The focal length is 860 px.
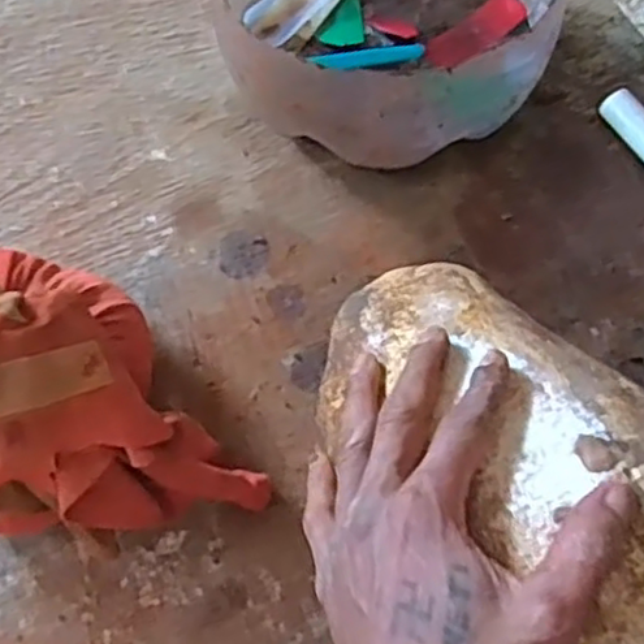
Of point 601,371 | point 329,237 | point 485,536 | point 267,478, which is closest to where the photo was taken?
point 485,536

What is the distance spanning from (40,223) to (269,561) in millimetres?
282

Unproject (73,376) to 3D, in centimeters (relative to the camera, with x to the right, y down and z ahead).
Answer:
(-12.8, 2.7, 45.0)

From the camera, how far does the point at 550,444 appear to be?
1.229ft

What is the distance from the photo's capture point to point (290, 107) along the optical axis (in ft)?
1.771

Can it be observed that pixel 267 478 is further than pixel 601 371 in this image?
Yes

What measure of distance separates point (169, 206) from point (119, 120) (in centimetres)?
8.8

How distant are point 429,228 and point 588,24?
0.754 feet

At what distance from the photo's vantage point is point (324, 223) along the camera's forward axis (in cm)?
60.2

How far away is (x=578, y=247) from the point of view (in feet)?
1.939

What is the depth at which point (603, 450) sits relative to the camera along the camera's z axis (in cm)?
36.8

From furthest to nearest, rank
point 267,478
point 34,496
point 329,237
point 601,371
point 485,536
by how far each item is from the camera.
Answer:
point 329,237 → point 267,478 → point 34,496 → point 601,371 → point 485,536

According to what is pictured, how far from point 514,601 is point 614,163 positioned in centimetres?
38.6

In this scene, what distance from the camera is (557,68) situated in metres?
0.652

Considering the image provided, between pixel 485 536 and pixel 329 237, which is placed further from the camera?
pixel 329 237

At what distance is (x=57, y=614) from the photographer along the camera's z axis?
514mm

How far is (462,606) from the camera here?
32.3cm

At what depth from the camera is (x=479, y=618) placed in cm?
32.3

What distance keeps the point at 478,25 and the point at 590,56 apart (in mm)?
91

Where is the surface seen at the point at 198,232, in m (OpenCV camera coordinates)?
(-0.087, -0.064, 0.600)

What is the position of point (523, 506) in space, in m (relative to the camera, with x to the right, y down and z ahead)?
(0.082, 0.073, 0.362)

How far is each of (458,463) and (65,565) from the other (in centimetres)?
27.6
